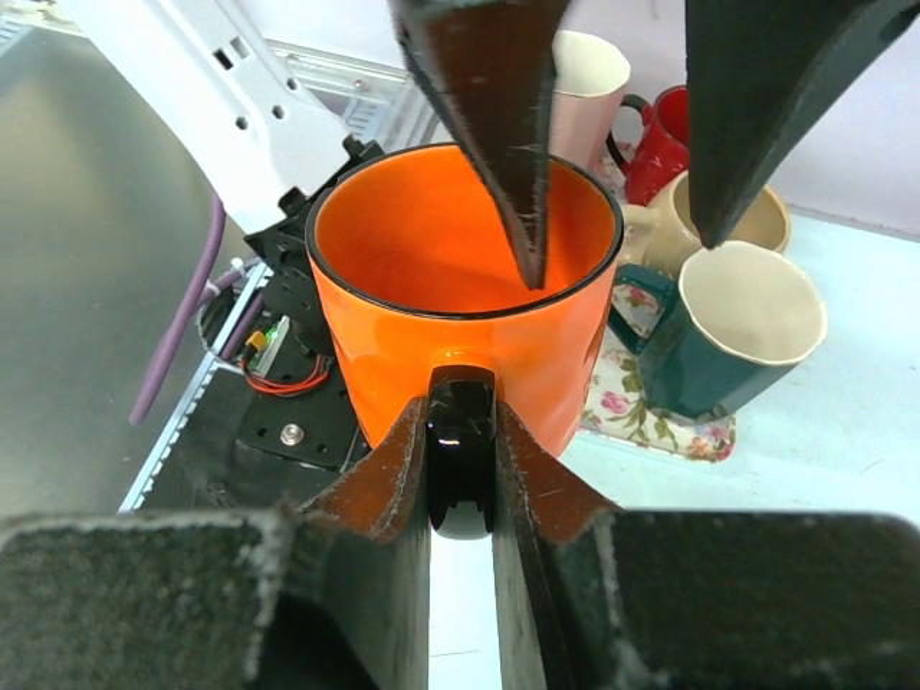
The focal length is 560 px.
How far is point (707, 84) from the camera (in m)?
0.147
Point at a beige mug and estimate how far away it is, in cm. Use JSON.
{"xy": [765, 226], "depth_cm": 39.1}
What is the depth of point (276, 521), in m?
0.034
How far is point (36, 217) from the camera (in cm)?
44.2
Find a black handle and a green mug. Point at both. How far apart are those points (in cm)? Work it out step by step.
Black handle: pixel (634, 101), depth ~ 44.2 cm
Green mug: pixel (742, 312), depth ~ 33.7 cm
Gap in the image plane ~ 17.7 cm
Depth gap = 44.2 - 33.7 = 10.5 cm
Total distance = sqrt(gap in the image plane**2 + depth gap**2) = sqrt(17.7**2 + 10.5**2) = 20.6 cm
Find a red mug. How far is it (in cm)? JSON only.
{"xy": [663, 151], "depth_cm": 42.4}
